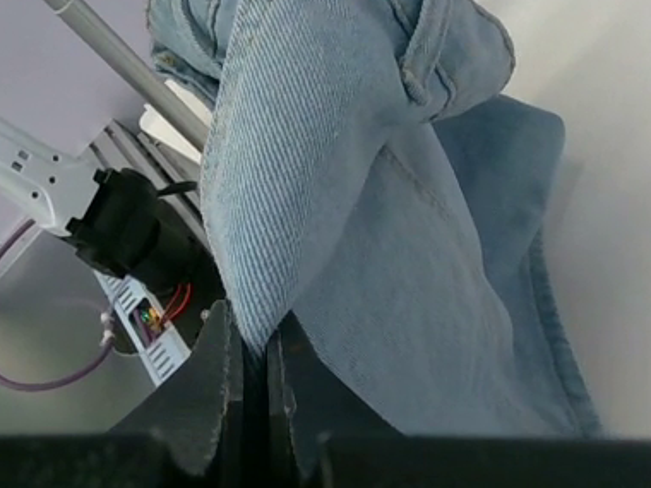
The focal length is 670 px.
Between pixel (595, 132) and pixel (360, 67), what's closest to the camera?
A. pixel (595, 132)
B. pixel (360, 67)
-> B.
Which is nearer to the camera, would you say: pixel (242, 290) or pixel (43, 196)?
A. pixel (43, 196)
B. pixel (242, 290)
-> B.
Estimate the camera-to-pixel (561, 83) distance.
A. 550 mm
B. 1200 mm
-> A.
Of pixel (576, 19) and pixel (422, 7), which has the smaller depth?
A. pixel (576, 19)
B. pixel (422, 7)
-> B.
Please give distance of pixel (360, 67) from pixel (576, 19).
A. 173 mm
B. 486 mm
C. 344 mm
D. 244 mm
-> B.
